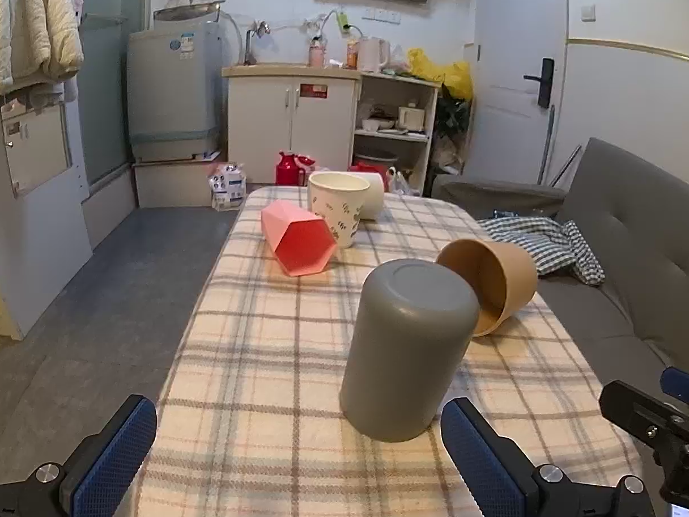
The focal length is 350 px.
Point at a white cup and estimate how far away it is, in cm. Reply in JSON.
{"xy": [337, 194], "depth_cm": 37.6}
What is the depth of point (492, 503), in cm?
6.8
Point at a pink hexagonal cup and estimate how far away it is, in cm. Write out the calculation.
Position in the image: (299, 238)
Edge pixels: (272, 249), (325, 222)
Size in pixels = √((325 − 272)² + (249 − 222)²) = 59 px
Real size ≈ 6.0 cm
Distance = focal length × real size / size in pixels = 350 × 6.0 / 59 = 35.6 cm
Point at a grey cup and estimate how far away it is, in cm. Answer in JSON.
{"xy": [419, 312], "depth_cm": 16.3}
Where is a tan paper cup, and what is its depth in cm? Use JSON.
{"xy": [481, 263], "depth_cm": 33.4}
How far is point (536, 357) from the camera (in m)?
0.272
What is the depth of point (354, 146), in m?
1.955
